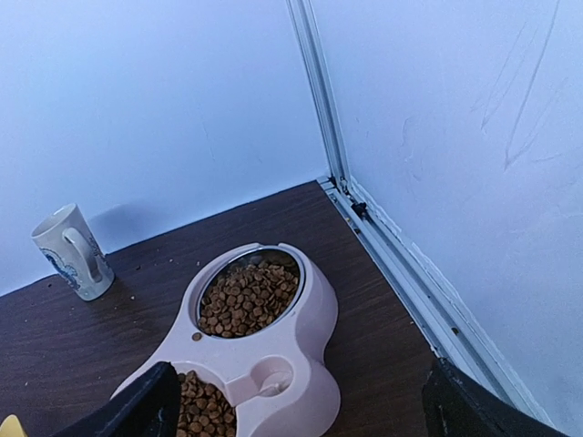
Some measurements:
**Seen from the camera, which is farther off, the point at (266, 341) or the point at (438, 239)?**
The point at (438, 239)

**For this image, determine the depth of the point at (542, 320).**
About 16.9 cm

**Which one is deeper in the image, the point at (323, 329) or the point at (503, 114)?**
The point at (323, 329)

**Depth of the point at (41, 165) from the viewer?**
About 44.5 cm

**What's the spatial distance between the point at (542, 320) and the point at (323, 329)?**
About 18.6 cm

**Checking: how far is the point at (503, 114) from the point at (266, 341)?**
About 23.7 cm

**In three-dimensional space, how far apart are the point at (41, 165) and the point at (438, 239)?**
About 66.6 cm

